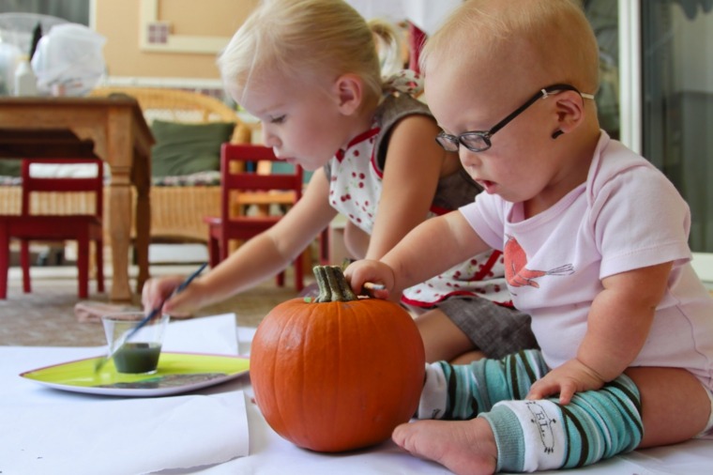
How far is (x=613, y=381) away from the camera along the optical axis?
0.66 m

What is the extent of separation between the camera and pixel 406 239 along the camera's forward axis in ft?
2.74

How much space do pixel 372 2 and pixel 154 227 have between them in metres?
1.85

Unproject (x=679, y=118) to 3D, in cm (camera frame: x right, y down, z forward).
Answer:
(92, -34, 201)

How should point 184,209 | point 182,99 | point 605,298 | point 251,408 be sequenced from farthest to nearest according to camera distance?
point 182,99 → point 184,209 → point 251,408 → point 605,298

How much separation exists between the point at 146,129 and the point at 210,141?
161 cm

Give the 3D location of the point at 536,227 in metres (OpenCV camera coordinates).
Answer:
(0.19, -0.01, 0.74)

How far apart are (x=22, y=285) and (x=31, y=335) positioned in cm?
157

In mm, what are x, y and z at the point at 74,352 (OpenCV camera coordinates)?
(-486, 198, 1216)

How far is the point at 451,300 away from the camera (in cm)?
97

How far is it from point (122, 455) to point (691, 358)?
546mm

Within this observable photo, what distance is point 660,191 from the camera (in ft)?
2.12

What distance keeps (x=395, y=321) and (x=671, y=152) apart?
1.65 meters

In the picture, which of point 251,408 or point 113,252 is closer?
point 251,408

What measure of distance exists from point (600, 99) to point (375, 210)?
160 cm

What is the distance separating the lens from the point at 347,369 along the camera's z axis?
631 mm

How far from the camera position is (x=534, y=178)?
0.70 m

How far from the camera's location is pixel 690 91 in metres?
1.97

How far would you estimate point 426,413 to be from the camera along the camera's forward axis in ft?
2.50

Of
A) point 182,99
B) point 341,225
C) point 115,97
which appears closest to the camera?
point 115,97

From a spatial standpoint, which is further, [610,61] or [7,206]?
[7,206]

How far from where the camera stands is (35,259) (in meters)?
4.77

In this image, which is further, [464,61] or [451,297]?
[451,297]
